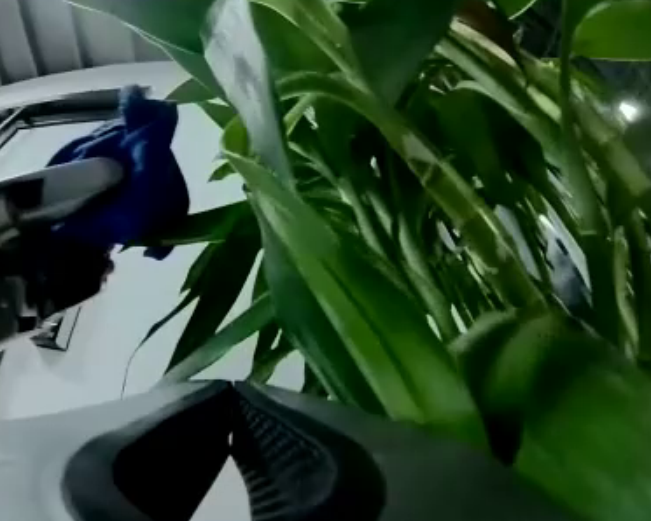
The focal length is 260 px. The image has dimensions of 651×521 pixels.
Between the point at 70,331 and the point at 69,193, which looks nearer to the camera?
the point at 69,193

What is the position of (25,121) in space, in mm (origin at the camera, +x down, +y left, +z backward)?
(-797, 1553, -708)

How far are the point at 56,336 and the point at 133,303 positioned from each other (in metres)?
0.17

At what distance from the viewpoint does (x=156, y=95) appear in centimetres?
101.3

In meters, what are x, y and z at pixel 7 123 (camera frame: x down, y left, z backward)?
(-0.742, 1.545, -0.599)

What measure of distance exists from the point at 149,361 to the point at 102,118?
4.213 feet

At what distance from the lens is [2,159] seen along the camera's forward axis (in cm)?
56.0

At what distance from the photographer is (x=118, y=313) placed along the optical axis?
0.41 metres

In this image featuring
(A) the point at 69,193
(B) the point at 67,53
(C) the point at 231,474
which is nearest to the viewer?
(A) the point at 69,193

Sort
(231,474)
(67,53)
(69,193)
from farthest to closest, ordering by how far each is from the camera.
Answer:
(67,53), (231,474), (69,193)

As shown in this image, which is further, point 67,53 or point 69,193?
point 67,53

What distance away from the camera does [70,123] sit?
2.684 ft

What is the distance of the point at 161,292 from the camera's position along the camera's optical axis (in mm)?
471

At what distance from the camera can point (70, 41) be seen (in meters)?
0.98

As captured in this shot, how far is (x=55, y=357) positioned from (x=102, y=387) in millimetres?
127

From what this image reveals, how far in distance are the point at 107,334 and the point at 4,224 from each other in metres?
0.39

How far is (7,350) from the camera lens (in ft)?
0.87

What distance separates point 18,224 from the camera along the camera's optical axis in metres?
0.10

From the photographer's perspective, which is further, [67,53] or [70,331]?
[67,53]

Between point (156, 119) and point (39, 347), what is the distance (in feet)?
1.78

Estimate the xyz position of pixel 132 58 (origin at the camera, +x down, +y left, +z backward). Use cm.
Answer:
(-156.5, 131.8, -130.1)

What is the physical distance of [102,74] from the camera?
44.35 inches

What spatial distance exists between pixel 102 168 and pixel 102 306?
446 millimetres
